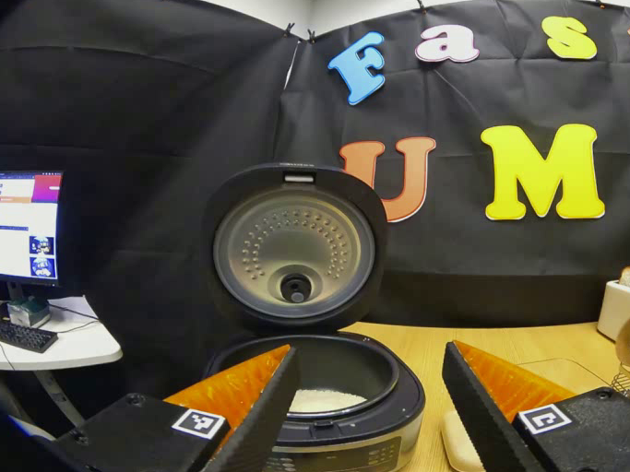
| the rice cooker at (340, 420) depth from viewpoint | 189 mm |
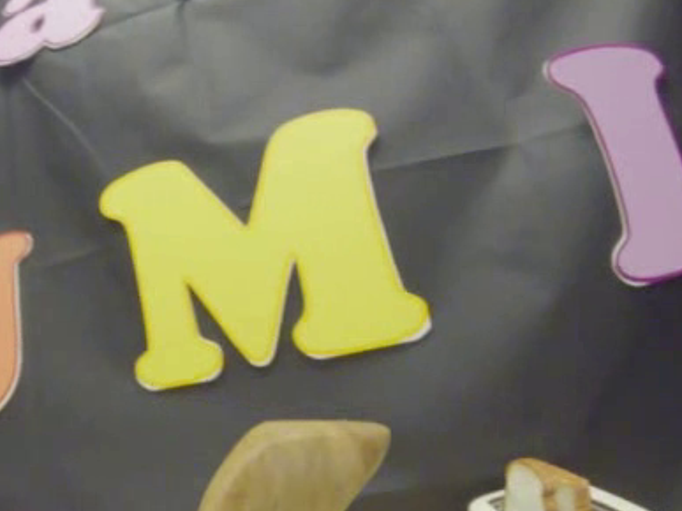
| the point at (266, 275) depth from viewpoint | 630 mm |
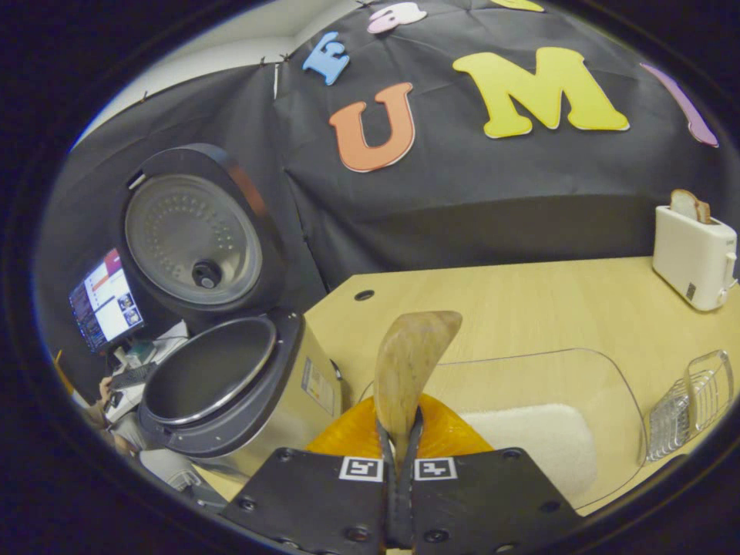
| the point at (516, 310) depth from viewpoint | 381 mm |
